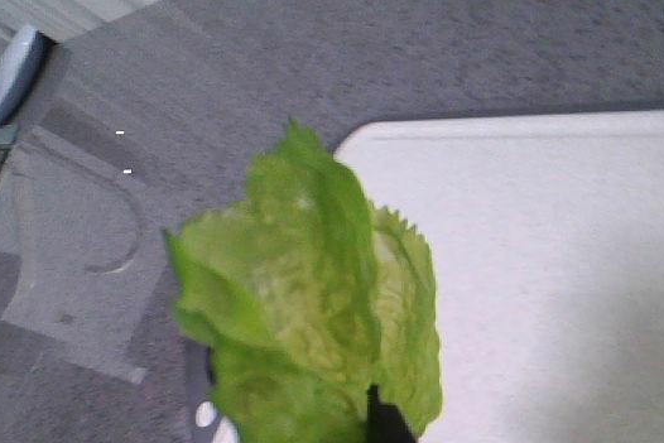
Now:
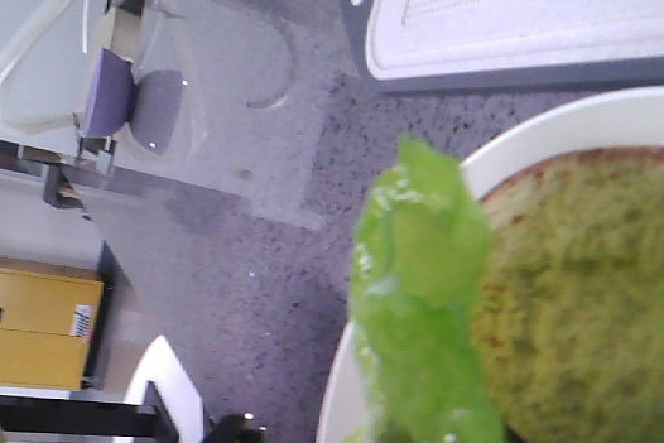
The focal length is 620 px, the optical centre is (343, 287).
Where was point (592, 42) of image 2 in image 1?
out of view
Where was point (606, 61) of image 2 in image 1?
out of view
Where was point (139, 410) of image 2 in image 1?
out of view
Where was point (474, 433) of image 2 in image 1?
moved
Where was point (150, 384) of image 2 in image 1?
out of view
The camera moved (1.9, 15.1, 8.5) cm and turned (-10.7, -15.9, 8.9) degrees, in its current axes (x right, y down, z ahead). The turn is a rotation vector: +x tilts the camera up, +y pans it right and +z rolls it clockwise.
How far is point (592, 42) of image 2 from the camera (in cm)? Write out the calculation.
In image 1: out of view, so can't triangulate
Depth by eye ≈ 16.6 cm
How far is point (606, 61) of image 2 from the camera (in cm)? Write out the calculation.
In image 1: out of view, so can't triangulate
Depth by eye ≈ 16.0 cm
